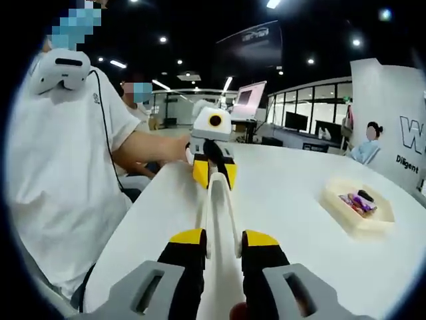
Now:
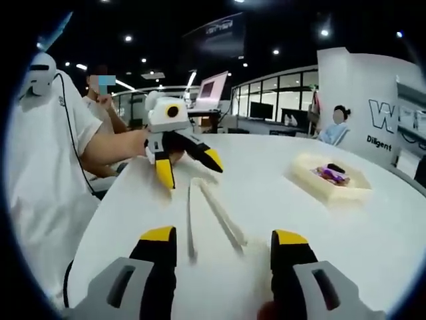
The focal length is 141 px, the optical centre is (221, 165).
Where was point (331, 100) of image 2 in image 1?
[364, 115]
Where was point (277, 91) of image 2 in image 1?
[312, 102]
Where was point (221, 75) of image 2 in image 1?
[259, 84]
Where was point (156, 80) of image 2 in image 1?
[192, 82]
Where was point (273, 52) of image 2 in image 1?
[308, 61]
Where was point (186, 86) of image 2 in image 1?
[221, 90]
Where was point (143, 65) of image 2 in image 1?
[179, 66]
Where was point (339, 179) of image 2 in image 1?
[366, 208]
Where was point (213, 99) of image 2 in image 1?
[251, 108]
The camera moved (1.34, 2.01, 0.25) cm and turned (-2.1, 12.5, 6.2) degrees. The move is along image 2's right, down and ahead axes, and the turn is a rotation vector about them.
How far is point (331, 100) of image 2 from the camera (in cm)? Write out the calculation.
Match in image 1: (364, 115)
Lens distortion: too large to triangulate
Depth ≈ 170.5 cm
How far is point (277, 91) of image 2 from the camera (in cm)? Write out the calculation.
Match in image 1: (312, 102)
Lens distortion: too large to triangulate
Depth ≈ 370.5 cm
